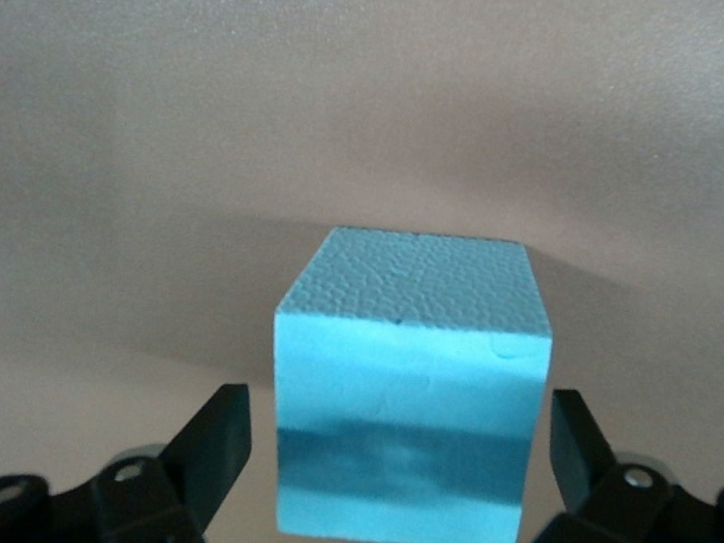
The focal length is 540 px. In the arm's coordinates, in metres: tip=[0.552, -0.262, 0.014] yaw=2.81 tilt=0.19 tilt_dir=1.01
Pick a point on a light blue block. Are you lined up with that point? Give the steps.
Light blue block: pixel (412, 337)
Going straight down, the gripper lands at: (400, 418)
Error right in the picture ≈ 0.009 m
Error up in the picture ≈ 0.048 m
Picture right, in the arm's axes = (cos(yaw), sin(yaw)) = (cos(2.81), sin(2.81)) = (-0.946, 0.326)
Picture up, in the arm's axes = (-sin(yaw), cos(yaw)) = (-0.326, -0.946)
Move = error right × picture right + error up × picture up = 0.009 × (-0.946, 0.326) + 0.048 × (-0.326, -0.946) = (-0.024, -0.042) m
Goal = tip + move = (0.552, -0.262) + (-0.024, -0.042) = (0.528, -0.304) m
Length of the move = √((-0.024)² + (-0.042)²) = 0.048 m
Lined up (within 0.02 m)? 0.048 ≥ 0.02, so no
